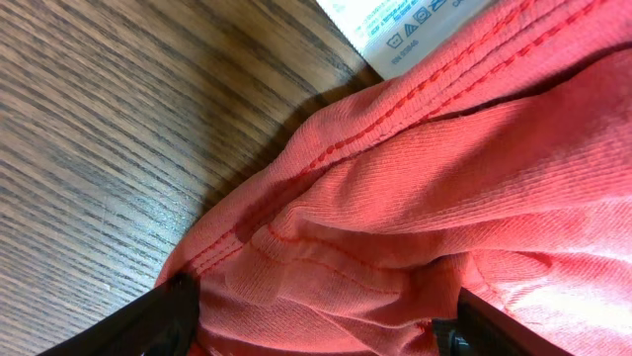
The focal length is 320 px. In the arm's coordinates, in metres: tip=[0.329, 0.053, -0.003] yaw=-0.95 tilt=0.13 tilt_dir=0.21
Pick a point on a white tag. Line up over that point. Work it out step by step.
White tag: at (396, 30)
Where the gripper would land: (313, 292)
Gap right in the picture ≈ 0.020 m
Gap up in the picture ≈ 0.072 m
Picture right, in the arm's axes = (cos(yaw), sin(yaw)) = (cos(-0.95), sin(-0.95)) = (0.582, -0.813)
Picture up, in the arm's axes = (-sin(yaw), cos(yaw)) = (0.813, 0.582)
Move = gap right × picture right + gap up × picture up = 0.020 × (0.582, -0.813) + 0.072 × (0.813, 0.582) = (0.070, 0.026) m
Goal = tip + move = (0.329, 0.053) + (0.070, 0.026) = (0.399, 0.079) m
Distance to move = √(0.070² + 0.026²) = 0.075 m
Already lined up (within 0.02 m)? 0.075 ≥ 0.02, so no
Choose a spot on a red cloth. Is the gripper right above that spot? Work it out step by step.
Red cloth: at (422, 198)
Where the gripper would land: (313, 292)
Gap right in the picture ≈ 0.028 m
Gap up in the picture ≈ 0.032 m
Picture right, in the arm's axes = (cos(yaw), sin(yaw)) = (cos(-0.95), sin(-0.95)) = (0.582, -0.813)
Picture up, in the arm's axes = (-sin(yaw), cos(yaw)) = (0.813, 0.582)
Move = gap right × picture right + gap up × picture up = 0.028 × (0.582, -0.813) + 0.032 × (0.813, 0.582) = (0.042, -0.004) m
Goal = tip + move = (0.329, 0.053) + (0.042, -0.004) = (0.371, 0.049) m
Distance to move = √(0.042² + (-0.004)²) = 0.042 m
Lined up (within 0.02 m)? 0.042 ≥ 0.02, so no
